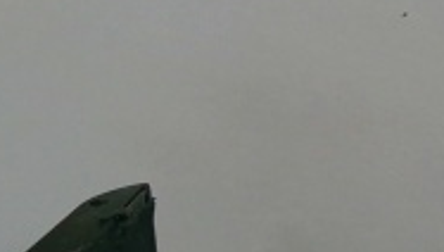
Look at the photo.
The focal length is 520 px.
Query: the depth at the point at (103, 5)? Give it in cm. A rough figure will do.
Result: roughly 20 centimetres
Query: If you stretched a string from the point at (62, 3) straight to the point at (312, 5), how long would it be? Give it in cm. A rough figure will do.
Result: roughly 9 centimetres
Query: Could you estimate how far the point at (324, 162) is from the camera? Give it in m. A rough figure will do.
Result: roughly 0.15 metres
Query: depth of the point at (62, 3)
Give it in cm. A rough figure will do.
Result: roughly 20 centimetres
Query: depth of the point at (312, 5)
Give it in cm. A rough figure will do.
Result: roughly 20 centimetres
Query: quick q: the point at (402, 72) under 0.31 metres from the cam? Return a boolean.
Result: true
